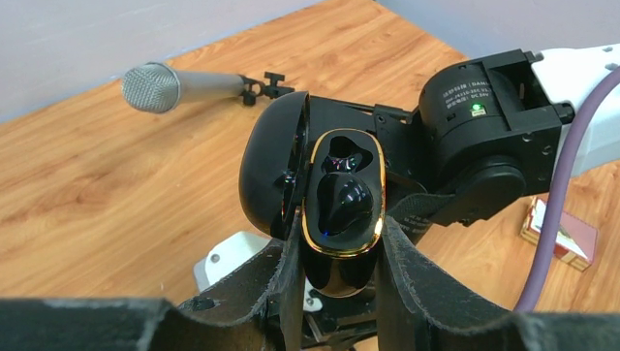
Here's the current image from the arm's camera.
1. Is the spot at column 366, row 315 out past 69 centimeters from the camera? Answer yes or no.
no
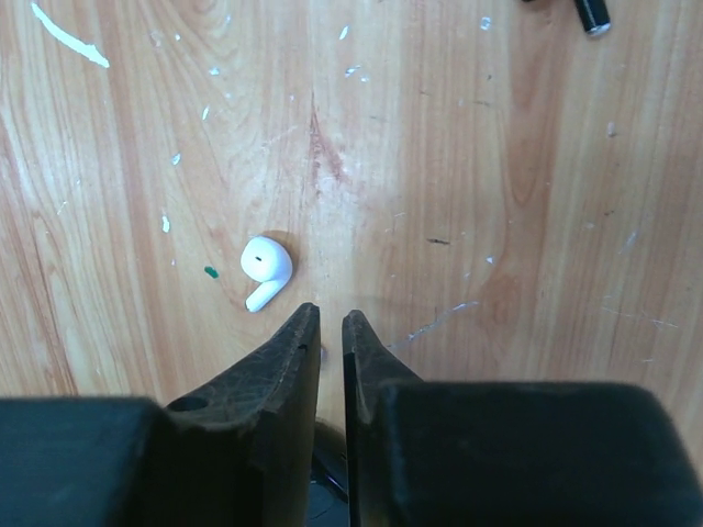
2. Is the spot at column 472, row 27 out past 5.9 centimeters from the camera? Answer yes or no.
yes
